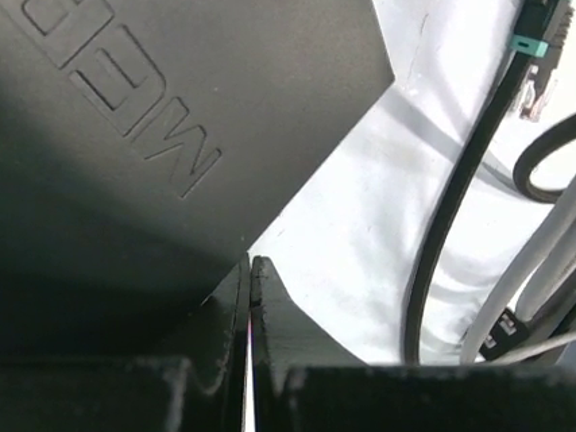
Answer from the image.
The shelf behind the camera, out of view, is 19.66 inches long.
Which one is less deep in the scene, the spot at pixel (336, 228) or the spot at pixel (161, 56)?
the spot at pixel (161, 56)
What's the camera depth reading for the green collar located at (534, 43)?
approx. 8 inches
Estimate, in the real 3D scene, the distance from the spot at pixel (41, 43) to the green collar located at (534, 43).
approx. 7 inches
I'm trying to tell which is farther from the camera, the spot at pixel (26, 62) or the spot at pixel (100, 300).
the spot at pixel (100, 300)
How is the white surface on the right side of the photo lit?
Brightly, with some soft shadows
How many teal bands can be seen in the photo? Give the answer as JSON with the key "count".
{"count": 1}
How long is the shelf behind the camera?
The shelf behind the camera is 19.66 inches long.
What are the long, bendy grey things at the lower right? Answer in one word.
Cables
